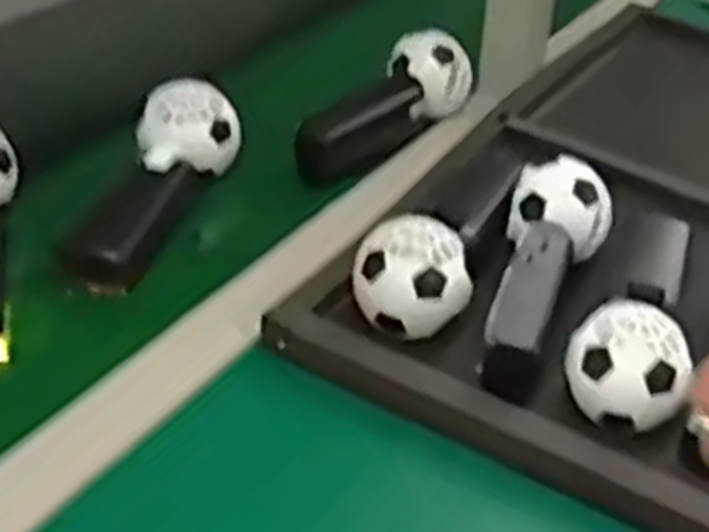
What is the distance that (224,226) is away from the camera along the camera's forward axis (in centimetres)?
76.7

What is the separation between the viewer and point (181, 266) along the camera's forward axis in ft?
2.468

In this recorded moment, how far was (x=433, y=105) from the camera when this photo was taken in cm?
83.5

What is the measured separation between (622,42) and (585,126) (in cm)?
12.0

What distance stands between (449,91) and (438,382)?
1.036 ft

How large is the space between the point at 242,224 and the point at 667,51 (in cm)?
45.6

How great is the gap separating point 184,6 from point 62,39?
17.2cm

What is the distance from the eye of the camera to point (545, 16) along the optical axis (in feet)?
2.710

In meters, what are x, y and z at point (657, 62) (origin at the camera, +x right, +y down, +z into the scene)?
(0.278, -0.188, 1.023)

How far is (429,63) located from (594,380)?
0.349 meters

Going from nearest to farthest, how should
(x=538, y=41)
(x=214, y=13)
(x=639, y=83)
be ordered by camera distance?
(x=538, y=41) → (x=639, y=83) → (x=214, y=13)

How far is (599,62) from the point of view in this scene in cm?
108.3

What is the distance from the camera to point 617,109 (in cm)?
109.4

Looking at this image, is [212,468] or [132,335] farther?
[132,335]

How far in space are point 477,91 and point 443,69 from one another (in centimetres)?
4.5

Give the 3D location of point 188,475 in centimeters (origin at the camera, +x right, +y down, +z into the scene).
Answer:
(-9.2, 11.7, 65.0)

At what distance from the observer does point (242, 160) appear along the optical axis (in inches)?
30.49

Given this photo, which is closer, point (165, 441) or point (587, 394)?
point (587, 394)

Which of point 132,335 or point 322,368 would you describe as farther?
point 132,335

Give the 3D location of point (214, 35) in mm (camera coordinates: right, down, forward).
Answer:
(-180, -299, 1507)

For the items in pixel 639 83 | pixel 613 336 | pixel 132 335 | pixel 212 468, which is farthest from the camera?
pixel 639 83

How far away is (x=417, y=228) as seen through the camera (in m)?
0.609

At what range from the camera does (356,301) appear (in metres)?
0.627
